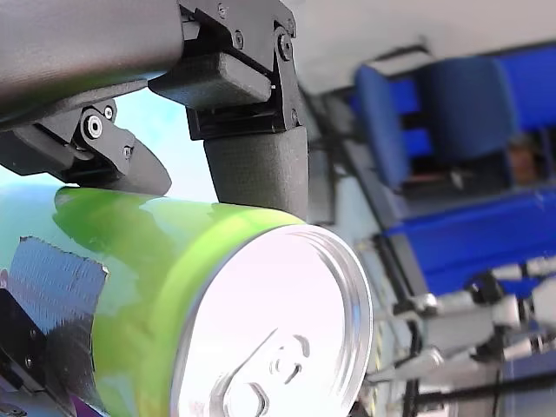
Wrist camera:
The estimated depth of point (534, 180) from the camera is 2.63 meters.
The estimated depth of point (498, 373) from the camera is 2.55 meters.
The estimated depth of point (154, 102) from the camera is 0.57 meters.
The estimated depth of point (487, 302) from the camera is 2.07 meters.
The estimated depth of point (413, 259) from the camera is 3.10 meters.
